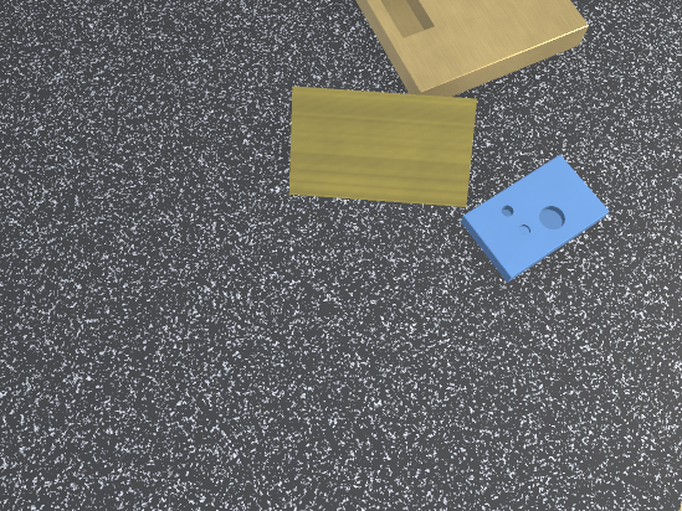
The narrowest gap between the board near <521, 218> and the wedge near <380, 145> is 8 millimeters.
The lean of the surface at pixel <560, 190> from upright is 90°.
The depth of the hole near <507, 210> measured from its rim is 8 millimeters.
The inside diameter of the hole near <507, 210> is 9 millimeters.
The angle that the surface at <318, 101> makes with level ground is 33°.
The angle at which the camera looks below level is 71°.
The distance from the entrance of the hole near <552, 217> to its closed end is 7 millimeters.
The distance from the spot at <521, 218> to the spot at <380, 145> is 124 millimeters.
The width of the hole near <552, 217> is 20 millimeters.
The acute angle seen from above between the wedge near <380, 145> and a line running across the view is 6°.
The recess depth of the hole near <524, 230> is 3 millimeters.
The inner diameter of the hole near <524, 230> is 9 millimeters.
